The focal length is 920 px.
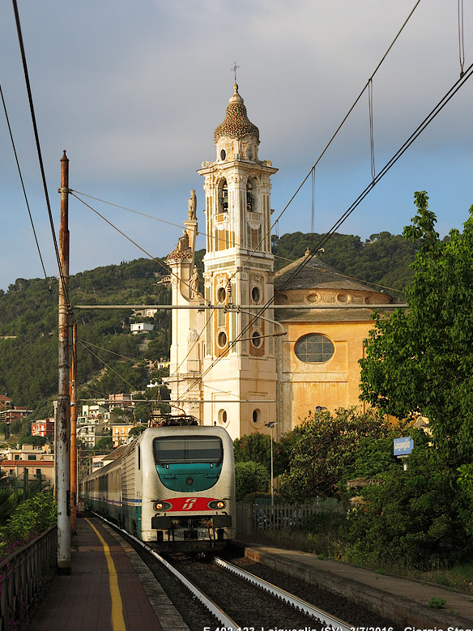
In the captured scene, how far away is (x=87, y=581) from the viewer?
1841cm

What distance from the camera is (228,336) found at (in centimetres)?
7894

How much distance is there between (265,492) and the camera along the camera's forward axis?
64511 mm

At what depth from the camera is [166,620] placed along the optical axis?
13360 millimetres

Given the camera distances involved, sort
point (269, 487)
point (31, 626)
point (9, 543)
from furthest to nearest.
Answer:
point (269, 487)
point (9, 543)
point (31, 626)

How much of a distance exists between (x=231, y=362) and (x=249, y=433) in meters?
6.23

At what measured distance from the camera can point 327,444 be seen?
199 ft

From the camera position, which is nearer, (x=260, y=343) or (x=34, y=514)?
(x=34, y=514)

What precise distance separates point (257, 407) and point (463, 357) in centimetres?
5640

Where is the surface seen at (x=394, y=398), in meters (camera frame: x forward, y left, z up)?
(25.41, -4.36, -2.29)

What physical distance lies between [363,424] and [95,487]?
19.3m

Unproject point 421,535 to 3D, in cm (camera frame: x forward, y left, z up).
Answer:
(2275, -459, -546)

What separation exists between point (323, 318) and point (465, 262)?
56.2 m

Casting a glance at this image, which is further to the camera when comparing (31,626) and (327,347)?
(327,347)

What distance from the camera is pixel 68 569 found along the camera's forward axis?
64.7ft

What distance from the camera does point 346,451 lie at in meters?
58.7

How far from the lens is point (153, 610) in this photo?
46.8 ft

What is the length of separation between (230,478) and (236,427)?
5163 centimetres

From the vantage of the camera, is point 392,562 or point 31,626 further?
point 392,562

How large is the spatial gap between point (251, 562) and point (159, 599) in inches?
299

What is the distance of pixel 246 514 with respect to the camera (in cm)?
3404

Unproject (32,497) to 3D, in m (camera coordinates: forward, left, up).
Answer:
(26.04, 5.78, -5.17)

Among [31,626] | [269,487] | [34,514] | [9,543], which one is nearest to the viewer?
[31,626]
